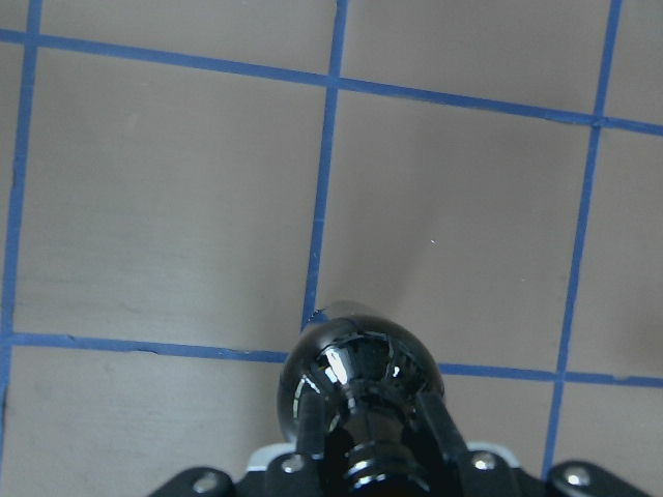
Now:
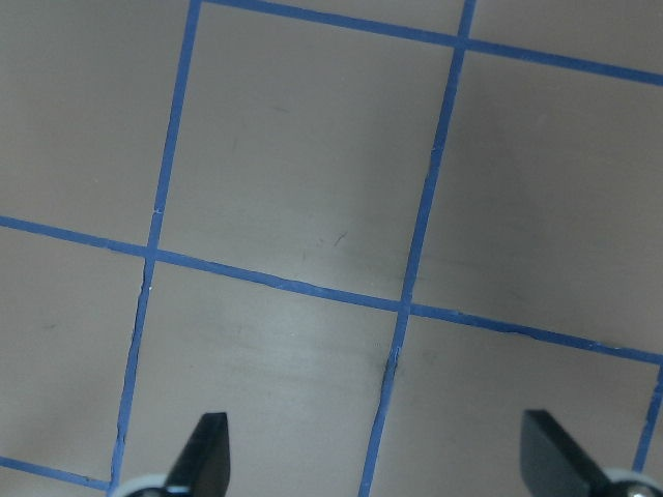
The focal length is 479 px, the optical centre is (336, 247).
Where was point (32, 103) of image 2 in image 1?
out of view
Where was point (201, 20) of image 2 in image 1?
out of view
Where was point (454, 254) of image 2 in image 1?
[55, 272]
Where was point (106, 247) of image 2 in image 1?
out of view
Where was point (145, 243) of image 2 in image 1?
out of view
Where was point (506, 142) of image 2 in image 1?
[96, 145]
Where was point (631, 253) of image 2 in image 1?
[248, 252]
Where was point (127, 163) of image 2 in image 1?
out of view
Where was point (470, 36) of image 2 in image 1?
[41, 32]
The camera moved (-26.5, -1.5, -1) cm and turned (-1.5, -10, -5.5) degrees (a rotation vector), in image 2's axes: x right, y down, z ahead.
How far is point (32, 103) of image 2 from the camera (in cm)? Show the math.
Same point in image 1: out of view, so can't triangulate
Depth ≈ 44.6 cm
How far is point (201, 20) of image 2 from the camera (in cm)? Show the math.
Same point in image 1: out of view, so can't triangulate
Depth ≈ 43.0 cm
